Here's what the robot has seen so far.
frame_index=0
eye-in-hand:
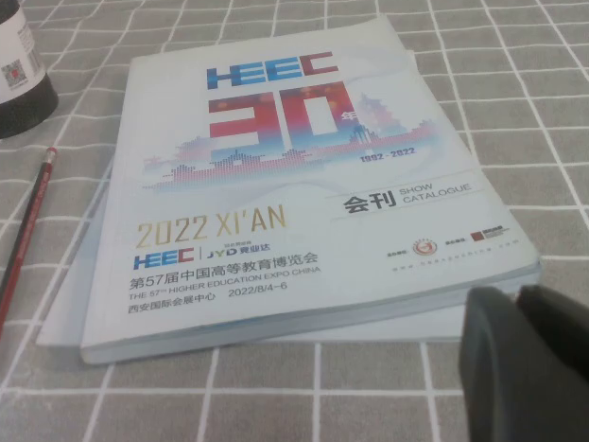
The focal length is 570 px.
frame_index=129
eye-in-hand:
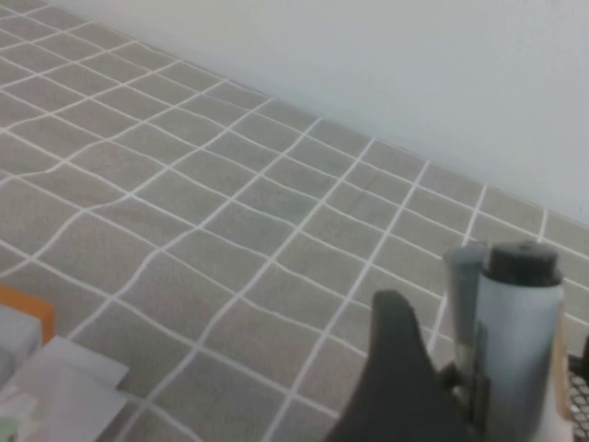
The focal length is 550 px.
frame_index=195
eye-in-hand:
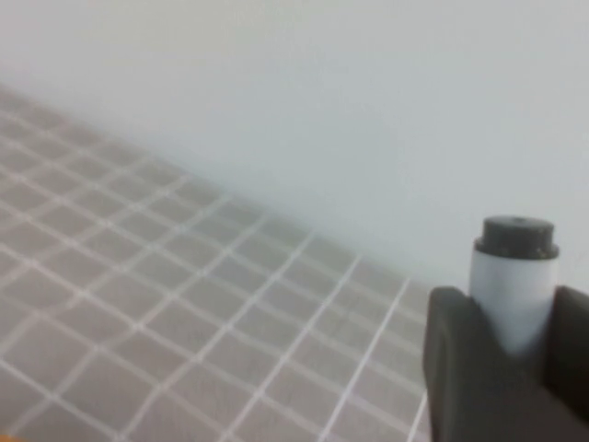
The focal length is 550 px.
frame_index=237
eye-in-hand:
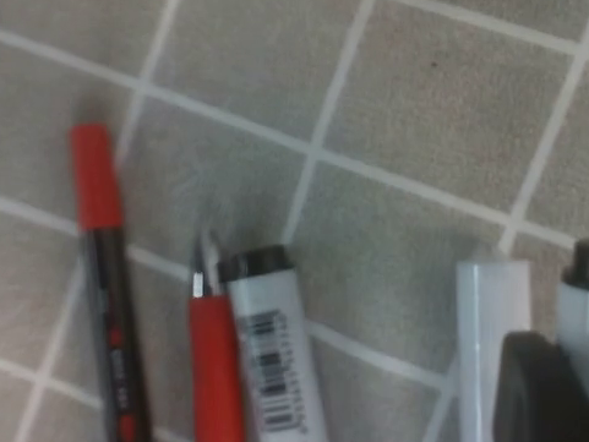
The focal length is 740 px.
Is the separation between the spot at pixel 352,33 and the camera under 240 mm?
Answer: Yes.
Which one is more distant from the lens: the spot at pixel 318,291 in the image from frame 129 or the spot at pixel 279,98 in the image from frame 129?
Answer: Between the spot at pixel 318,291 in the image from frame 129 and the spot at pixel 279,98 in the image from frame 129, the one lying at greater depth is the spot at pixel 279,98 in the image from frame 129.
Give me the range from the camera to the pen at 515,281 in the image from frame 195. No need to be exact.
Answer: The distance between the camera and the pen at 515,281 in the image from frame 195 comes out to 104 mm.
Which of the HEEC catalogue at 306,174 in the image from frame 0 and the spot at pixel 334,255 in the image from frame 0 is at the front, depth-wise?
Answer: Between the HEEC catalogue at 306,174 in the image from frame 0 and the spot at pixel 334,255 in the image from frame 0, the one that comes first in depth is the spot at pixel 334,255 in the image from frame 0.
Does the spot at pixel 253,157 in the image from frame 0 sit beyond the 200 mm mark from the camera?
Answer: Yes.
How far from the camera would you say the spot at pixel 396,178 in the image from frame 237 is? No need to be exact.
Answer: The depth of the spot at pixel 396,178 in the image from frame 237 is 175 mm.
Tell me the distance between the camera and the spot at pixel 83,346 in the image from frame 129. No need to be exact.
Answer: The spot at pixel 83,346 in the image from frame 129 is at a depth of 238 mm.
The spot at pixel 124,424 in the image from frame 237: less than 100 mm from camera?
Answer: No.
